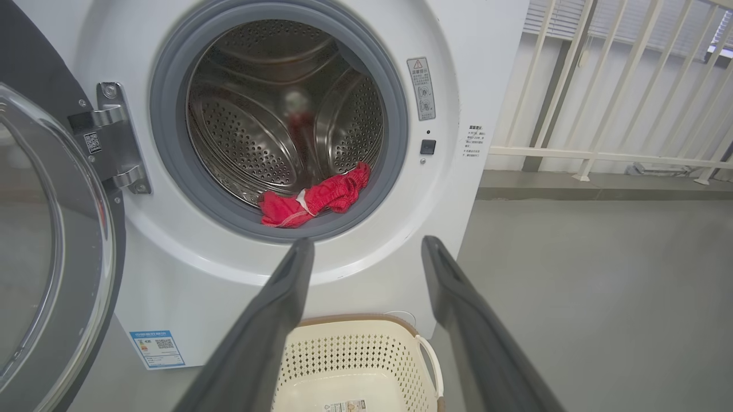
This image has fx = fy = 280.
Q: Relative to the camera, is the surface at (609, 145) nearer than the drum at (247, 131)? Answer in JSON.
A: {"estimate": false}
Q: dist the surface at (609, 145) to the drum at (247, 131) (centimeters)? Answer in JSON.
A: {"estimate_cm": 191.5}
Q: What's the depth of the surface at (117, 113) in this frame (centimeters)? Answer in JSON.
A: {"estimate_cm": 31.0}
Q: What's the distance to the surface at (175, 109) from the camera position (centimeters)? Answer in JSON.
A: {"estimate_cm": 33.0}
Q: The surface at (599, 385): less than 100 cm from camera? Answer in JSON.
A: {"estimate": true}
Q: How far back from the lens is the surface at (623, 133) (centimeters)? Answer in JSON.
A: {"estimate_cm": 151.7}
